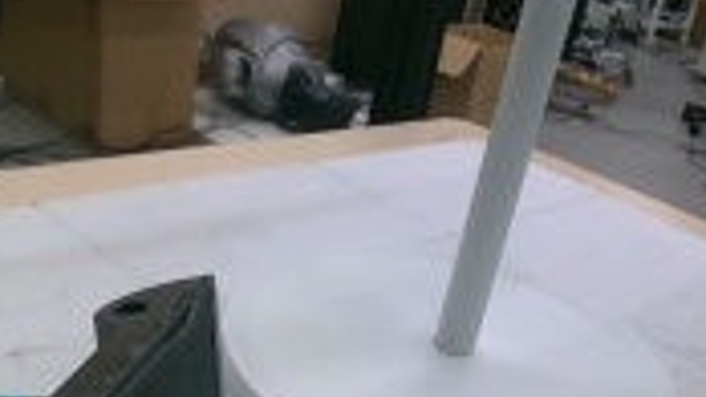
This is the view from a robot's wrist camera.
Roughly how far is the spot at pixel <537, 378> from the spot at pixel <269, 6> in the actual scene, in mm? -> 2974 mm
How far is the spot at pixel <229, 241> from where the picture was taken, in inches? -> 19.1 in
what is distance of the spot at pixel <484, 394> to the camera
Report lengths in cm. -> 36.1 cm
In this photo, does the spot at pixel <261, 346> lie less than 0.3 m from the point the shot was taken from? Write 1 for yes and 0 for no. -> 0
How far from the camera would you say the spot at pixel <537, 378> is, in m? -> 0.380 m
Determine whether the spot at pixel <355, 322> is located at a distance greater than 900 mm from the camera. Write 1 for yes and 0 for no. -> 0
